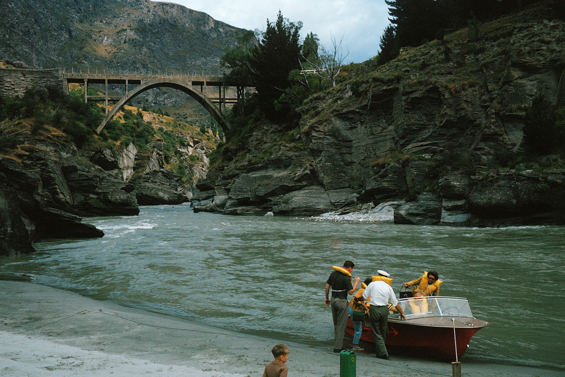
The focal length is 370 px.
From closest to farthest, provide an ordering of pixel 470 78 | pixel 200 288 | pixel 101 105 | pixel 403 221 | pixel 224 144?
pixel 200 288
pixel 403 221
pixel 470 78
pixel 224 144
pixel 101 105

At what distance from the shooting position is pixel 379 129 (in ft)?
118

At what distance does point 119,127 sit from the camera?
62485 millimetres

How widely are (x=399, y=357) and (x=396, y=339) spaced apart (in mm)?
314

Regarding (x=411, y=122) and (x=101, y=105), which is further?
(x=101, y=105)

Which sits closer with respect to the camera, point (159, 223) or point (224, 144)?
point (159, 223)

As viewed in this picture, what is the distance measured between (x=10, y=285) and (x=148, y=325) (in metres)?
6.11

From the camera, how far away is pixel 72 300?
30.8 feet

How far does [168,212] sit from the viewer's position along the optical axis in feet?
143

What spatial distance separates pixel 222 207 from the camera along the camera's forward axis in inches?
1689

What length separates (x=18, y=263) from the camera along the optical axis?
1483cm

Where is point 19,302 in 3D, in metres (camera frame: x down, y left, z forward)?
(2.72, 6.25, 8.77)

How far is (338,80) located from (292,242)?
32.1 m

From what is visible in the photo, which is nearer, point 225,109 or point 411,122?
point 411,122

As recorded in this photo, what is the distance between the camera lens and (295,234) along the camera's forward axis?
2282cm

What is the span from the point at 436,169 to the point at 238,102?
117 feet

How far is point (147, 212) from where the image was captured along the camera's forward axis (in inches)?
1677

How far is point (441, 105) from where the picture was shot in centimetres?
3211

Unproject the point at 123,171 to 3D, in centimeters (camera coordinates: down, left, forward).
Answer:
(-261, 2460, 5777)

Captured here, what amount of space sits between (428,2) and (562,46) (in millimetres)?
19796

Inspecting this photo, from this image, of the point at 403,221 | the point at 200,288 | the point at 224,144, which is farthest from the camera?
the point at 224,144

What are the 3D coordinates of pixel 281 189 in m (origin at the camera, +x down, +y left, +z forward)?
(0.09, 0.15, 37.38)

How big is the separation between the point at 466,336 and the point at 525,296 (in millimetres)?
4782
